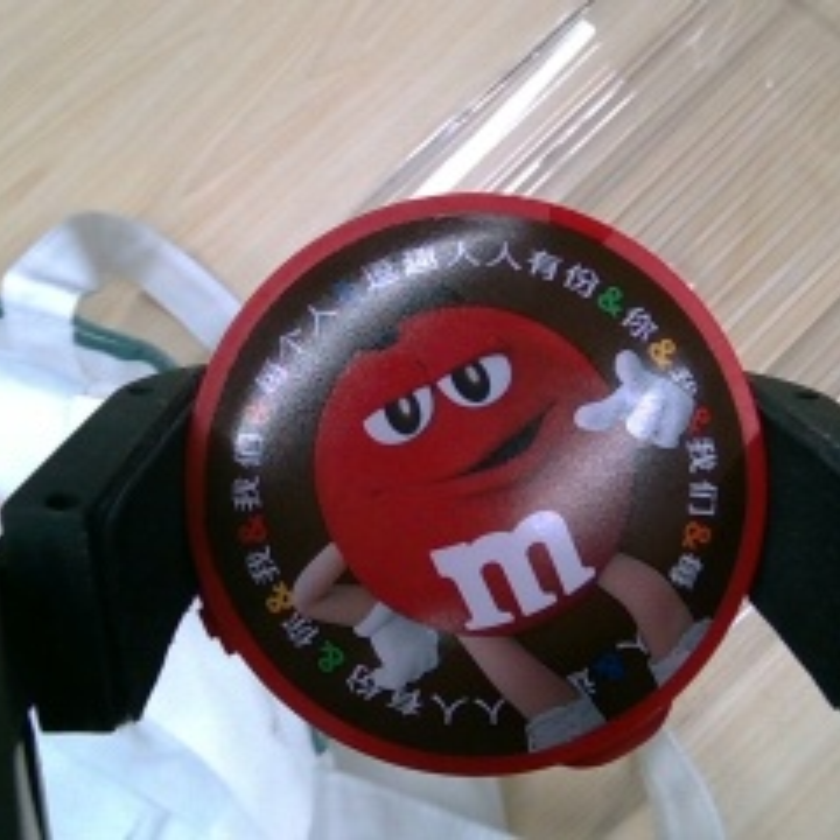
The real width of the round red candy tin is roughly 5.7 centimeters.
